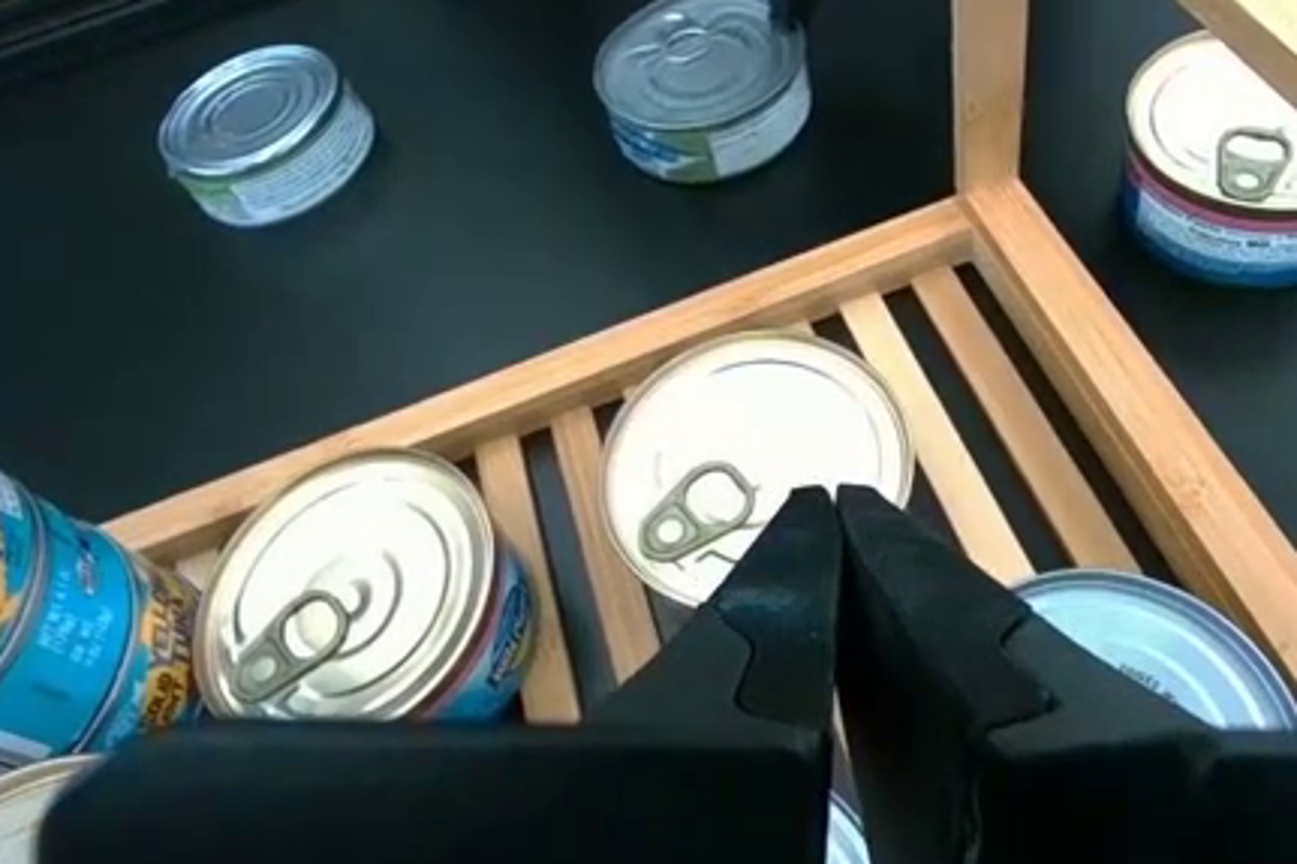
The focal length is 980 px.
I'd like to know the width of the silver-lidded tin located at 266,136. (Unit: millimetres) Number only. 80
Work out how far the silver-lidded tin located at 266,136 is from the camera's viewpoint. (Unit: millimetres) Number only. 406
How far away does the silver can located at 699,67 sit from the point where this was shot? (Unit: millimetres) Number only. 386
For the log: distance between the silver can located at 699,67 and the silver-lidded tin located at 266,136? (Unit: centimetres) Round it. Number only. 19
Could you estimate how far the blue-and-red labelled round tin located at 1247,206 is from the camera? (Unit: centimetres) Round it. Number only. 29
